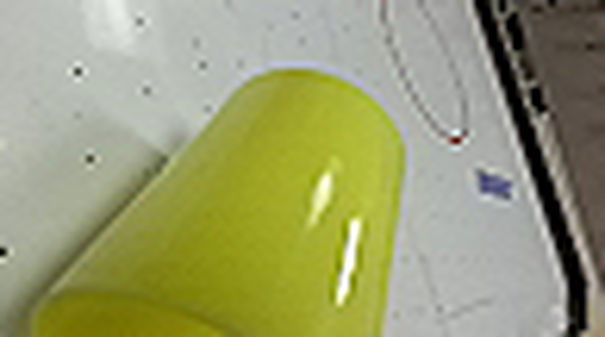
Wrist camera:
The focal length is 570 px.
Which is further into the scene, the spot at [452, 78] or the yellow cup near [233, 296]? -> spot at [452, 78]
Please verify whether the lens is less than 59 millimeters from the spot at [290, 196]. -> No
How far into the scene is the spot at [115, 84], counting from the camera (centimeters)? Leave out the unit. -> 16.0
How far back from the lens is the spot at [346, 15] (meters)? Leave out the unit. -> 0.320
